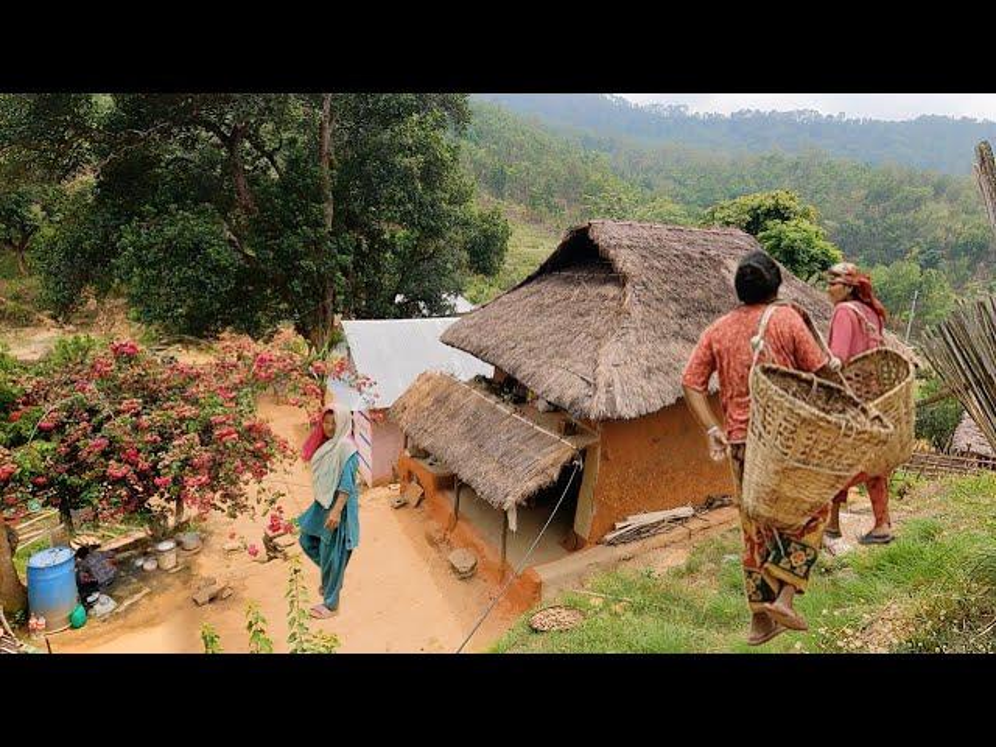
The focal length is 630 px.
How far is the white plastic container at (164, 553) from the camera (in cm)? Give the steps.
Opposite edges: (166, 539), (166, 571)
Real size ≈ 39.0 cm
Size in pixels = 571 - 539 = 32 px
Depth = focal length × real size / size in pixels = 630 × 39.0 / 32 = 767.8 cm
